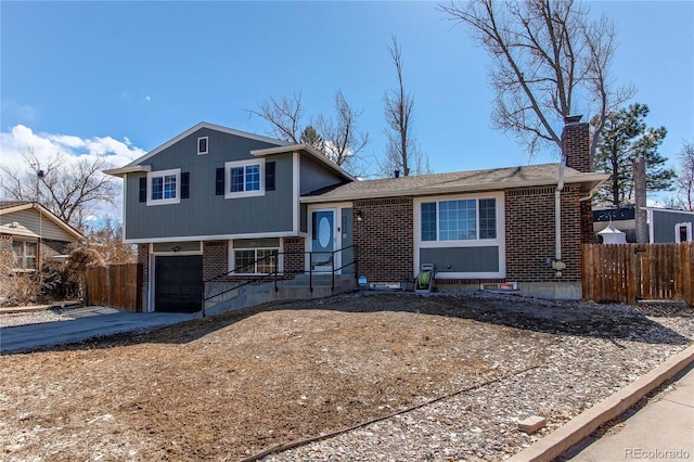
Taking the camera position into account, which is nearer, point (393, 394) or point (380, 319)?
point (393, 394)

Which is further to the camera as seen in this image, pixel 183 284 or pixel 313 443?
pixel 183 284

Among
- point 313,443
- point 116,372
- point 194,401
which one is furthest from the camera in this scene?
point 116,372

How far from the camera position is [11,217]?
19.0m

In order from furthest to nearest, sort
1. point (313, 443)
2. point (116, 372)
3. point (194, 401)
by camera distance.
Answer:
1. point (116, 372)
2. point (194, 401)
3. point (313, 443)

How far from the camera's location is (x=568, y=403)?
13.6 ft

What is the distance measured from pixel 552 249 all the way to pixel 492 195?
1992 mm

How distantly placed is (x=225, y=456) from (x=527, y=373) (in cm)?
349

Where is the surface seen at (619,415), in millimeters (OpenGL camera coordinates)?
(2514, -1704, -4070)

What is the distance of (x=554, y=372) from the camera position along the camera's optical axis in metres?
5.08

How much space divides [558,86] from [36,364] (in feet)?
79.9

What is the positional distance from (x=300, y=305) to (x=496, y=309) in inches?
166

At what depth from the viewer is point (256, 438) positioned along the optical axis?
3379 mm

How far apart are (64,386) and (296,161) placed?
9.36 meters

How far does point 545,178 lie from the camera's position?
36.0ft

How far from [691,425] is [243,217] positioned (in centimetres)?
1205

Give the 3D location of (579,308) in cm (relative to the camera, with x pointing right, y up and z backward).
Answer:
(480, -160, -912)

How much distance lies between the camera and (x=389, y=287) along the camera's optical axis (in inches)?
485

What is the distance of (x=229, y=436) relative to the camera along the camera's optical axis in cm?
341

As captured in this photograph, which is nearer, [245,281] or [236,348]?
[236,348]

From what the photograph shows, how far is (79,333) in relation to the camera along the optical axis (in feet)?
33.9

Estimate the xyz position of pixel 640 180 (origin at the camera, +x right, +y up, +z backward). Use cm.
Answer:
(1096, 188, -1650)

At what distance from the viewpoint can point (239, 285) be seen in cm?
1363
